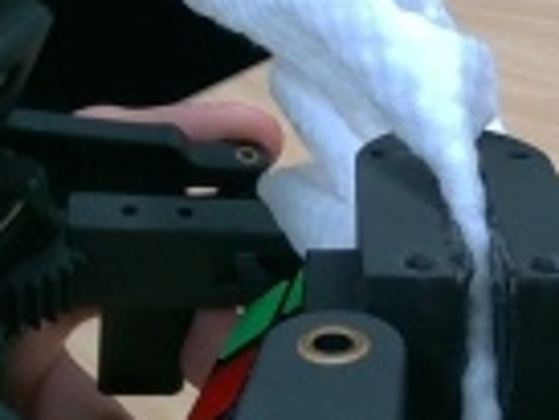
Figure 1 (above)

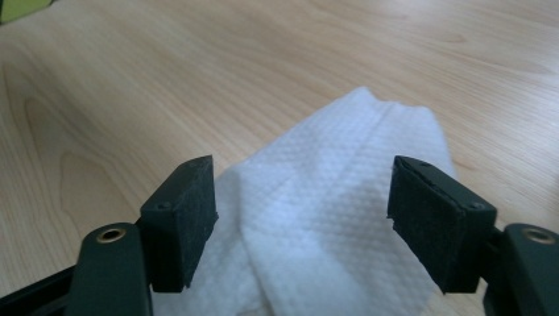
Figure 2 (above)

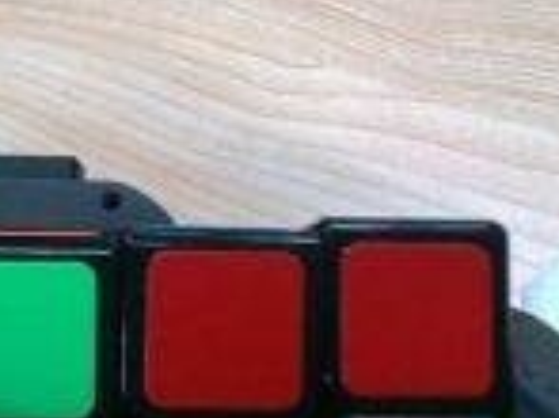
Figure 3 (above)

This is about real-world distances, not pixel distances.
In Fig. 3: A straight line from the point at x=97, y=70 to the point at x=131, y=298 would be 24.3 cm long.
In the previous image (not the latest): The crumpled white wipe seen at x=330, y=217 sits 11.6 cm from the camera.
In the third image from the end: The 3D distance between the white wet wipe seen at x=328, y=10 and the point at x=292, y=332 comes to 5.6 cm.
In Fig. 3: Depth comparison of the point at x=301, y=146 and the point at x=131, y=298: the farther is the point at x=301, y=146.
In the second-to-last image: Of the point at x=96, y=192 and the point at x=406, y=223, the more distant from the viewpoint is the point at x=96, y=192.
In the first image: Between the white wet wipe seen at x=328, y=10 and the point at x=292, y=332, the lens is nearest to the point at x=292, y=332.
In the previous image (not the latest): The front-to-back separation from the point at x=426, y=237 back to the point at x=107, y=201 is 4.9 cm.
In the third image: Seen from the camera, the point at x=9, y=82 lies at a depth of 32.9 cm.
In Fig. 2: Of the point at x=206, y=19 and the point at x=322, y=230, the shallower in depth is the point at x=322, y=230.
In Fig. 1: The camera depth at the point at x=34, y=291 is 15.4 cm.
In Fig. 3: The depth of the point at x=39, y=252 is 8.0 cm.
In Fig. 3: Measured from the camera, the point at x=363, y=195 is 23.5 cm away.
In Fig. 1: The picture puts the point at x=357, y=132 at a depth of 12.0 cm.
